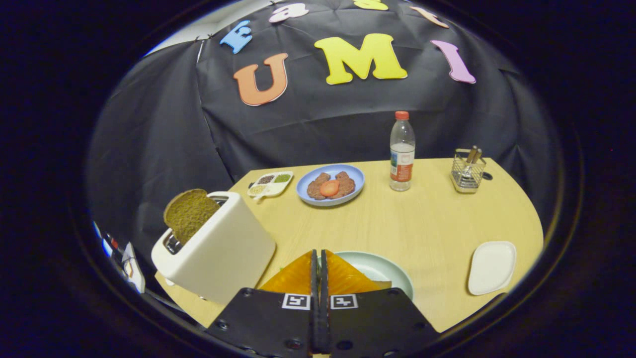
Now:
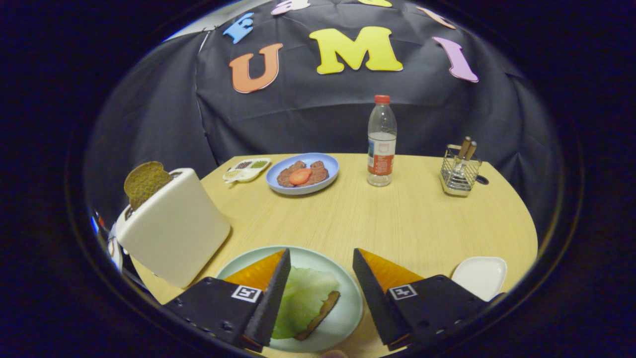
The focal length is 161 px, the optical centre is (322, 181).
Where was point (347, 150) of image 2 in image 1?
[364, 158]
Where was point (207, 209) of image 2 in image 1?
[255, 229]
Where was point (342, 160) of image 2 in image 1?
[364, 170]
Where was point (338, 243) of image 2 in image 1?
[378, 245]
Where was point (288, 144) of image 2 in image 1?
[304, 155]
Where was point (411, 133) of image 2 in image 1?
[420, 136]
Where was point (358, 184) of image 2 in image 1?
[383, 190]
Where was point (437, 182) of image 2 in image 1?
[449, 183]
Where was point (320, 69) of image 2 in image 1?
[329, 80]
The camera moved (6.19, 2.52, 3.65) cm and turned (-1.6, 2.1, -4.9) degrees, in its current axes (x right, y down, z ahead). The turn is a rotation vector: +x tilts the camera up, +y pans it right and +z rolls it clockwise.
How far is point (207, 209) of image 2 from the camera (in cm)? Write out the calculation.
Match in image 1: (255, 229)
Lens distortion: too large to triangulate
Depth ≈ 21.9 cm
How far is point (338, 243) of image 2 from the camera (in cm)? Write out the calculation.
Match in image 1: (378, 245)
Lens distortion: too large to triangulate
Depth ≈ 24.3 cm
